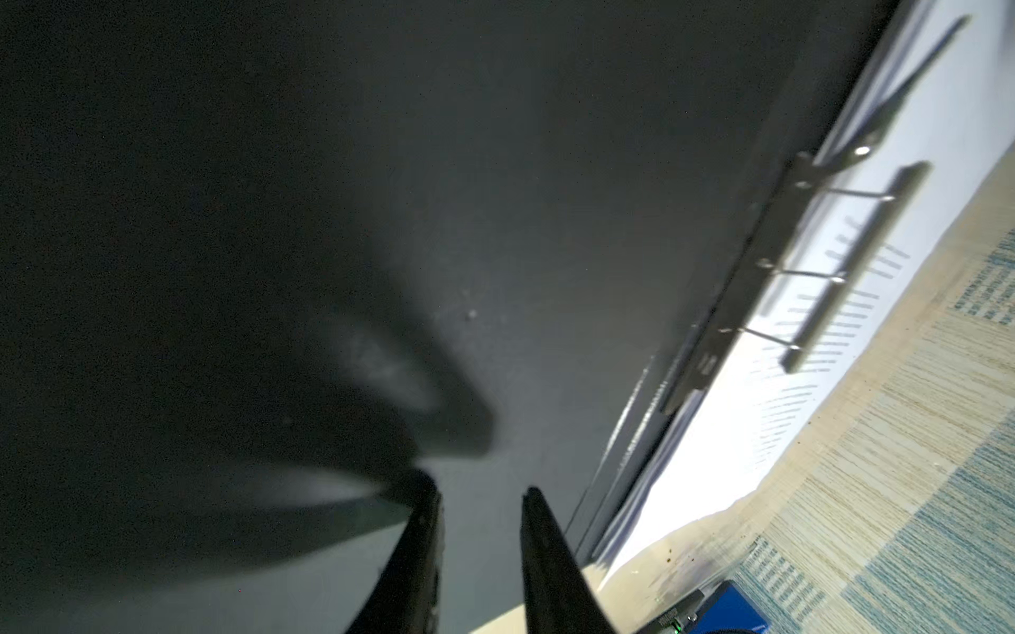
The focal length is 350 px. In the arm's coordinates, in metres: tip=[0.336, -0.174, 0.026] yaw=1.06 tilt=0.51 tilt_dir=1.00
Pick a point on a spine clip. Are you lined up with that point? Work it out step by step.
Spine clip: pixel (847, 262)
Going straight down, the gripper lands at: (471, 480)
Error right in the picture ≈ 0.168 m
Error up in the picture ≈ 0.036 m
Picture right, in the arm's axes = (cos(yaw), sin(yaw)) = (cos(1.06), sin(1.06)) = (0.489, 0.872)
Picture up, in the arm's axes = (-sin(yaw), cos(yaw)) = (-0.872, 0.489)
Move = error right · picture right + error up · picture up = 0.168 · (0.489, 0.872) + 0.036 · (-0.872, 0.489) = (0.051, 0.164) m
Goal = tip + move = (0.336, -0.174) + (0.051, 0.164) = (0.387, -0.010) m
Length of the move = √(0.051² + 0.164²) = 0.172 m
Lined up (within 0.02 m)? 0.172 ≥ 0.02, so no
